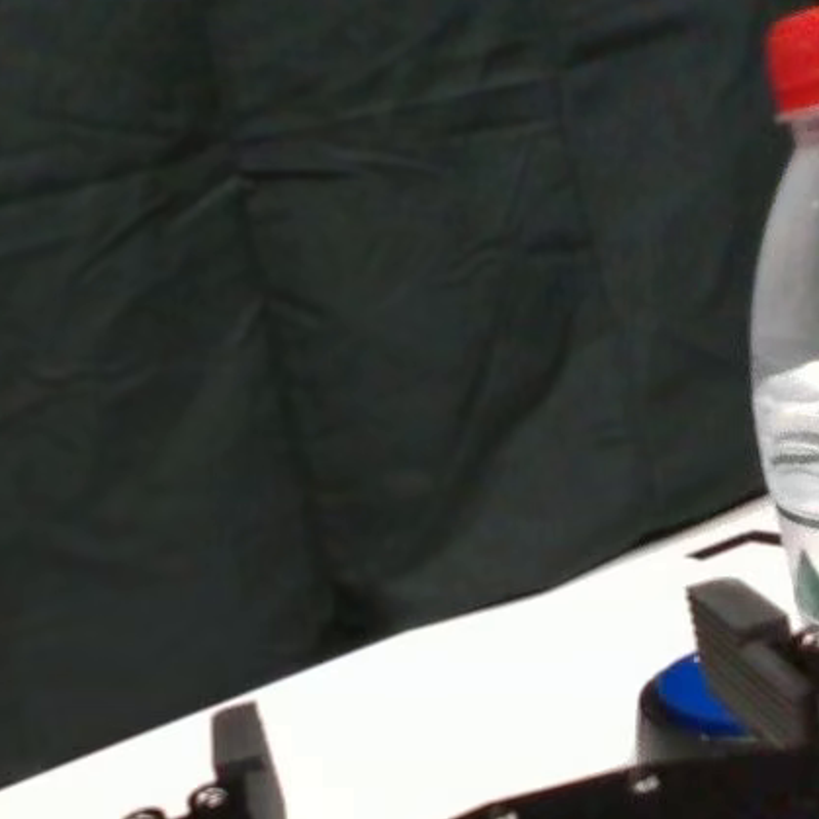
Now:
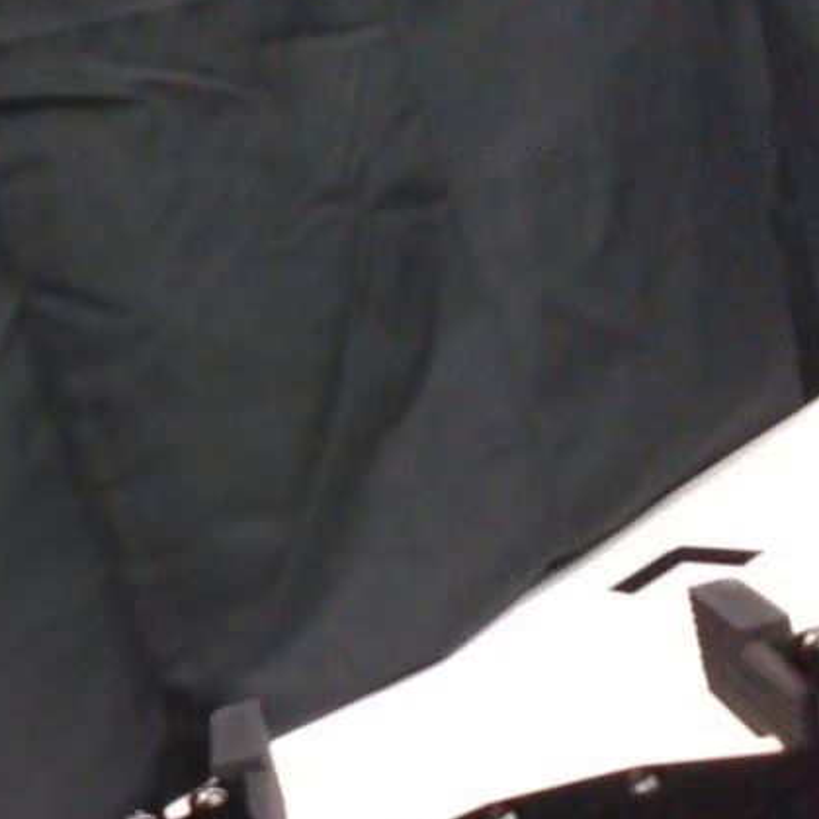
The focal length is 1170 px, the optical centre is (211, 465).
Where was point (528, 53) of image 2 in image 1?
[666, 142]
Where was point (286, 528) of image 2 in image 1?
[434, 480]
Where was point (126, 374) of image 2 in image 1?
[329, 360]
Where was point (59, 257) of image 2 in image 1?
[292, 277]
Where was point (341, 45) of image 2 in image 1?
[512, 136]
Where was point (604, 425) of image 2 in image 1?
[704, 430]
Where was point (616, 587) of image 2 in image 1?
[691, 555]
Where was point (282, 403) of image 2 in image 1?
[440, 390]
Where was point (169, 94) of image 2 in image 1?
[379, 170]
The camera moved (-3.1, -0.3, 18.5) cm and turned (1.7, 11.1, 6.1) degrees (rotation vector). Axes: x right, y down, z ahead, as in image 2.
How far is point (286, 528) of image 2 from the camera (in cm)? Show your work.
Match in image 1: (434, 480)
Lens distortion: small
Without the rotation = (434, 480) rotated by (-1.7, -11.1, -6.1) degrees = (207, 503)
Shift in x = 207 - 286 = -79 px
Pixels from centre = 207 - 211 = -4 px
Depth = (focal length × move right - pixels from centre × move ahead) / shift = (1170 × (-3.1) - (-4) × 18.5) / (-79) = (-3627 - (-74)) / (-79) = -3553 / (-79) = 45.0 cm
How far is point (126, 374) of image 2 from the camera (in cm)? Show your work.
Match in image 1: (329, 360)
Lens distortion: small
Without the rotation = (329, 360) rotated by (-1.7, -11.1, -6.1) degrees = (92, 395)
Shift in x = 92 - 126 = -34 px
Pixels from centre = 92 - 211 = -119 px
Depth = (focal length × move right - pixels from centre × move ahead) / shift = (1170 × (-3.1) - (-119) × 18.5) / (-34) = (-3627 - (-2201.5)) / (-34) = -1425.5 / (-34) = 41.9 cm
